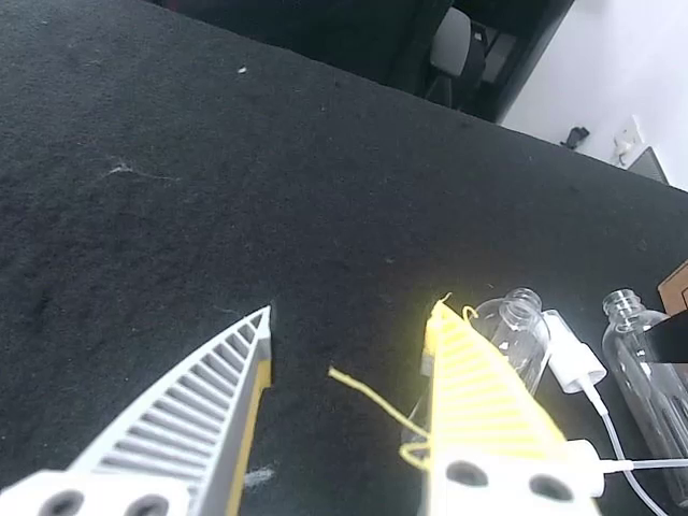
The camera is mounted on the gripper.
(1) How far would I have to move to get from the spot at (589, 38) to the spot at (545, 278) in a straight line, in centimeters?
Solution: Roughly 158.2 cm
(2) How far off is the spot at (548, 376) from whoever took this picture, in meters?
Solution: Roughly 0.276 m
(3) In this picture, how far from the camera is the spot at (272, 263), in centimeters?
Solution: Roughly 28.8 cm
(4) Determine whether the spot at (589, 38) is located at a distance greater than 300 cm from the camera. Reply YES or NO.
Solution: NO
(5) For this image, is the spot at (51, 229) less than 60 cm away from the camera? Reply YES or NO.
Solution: YES
